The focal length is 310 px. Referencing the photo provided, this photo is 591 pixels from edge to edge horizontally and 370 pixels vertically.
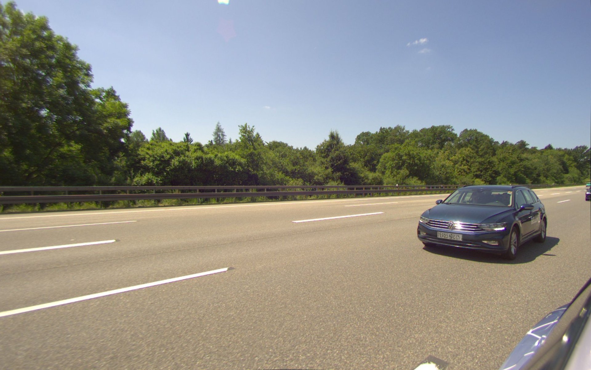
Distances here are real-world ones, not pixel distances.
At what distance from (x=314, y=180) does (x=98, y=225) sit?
26766 millimetres

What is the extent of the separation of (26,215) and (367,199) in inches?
846

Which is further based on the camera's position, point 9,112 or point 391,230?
point 9,112

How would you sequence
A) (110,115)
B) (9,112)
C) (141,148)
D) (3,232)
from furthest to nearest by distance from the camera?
(110,115) → (141,148) → (9,112) → (3,232)

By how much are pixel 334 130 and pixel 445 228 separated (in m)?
32.4

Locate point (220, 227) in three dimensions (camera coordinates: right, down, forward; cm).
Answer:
(-228, 142, 981)

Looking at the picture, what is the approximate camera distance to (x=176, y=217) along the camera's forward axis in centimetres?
1229

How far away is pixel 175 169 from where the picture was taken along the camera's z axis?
22714mm

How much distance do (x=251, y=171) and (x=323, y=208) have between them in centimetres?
1229

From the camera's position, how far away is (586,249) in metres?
6.84

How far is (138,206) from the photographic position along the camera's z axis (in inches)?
662

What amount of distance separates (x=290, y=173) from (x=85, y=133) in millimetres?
19207

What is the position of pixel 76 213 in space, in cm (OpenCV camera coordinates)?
(-945, 135, 1340)

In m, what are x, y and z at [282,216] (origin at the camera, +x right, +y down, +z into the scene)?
(-0.37, 1.41, 12.77)

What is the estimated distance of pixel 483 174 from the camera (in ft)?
229

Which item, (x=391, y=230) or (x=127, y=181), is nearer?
(x=391, y=230)

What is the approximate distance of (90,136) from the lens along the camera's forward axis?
878 inches

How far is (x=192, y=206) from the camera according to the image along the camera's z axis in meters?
17.3

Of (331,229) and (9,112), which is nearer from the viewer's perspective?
(331,229)

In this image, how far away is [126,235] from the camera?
8.28 meters

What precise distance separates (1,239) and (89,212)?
20.8ft

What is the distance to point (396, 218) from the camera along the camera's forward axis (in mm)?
12345

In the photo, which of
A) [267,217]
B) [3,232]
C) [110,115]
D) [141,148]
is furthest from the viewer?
[110,115]
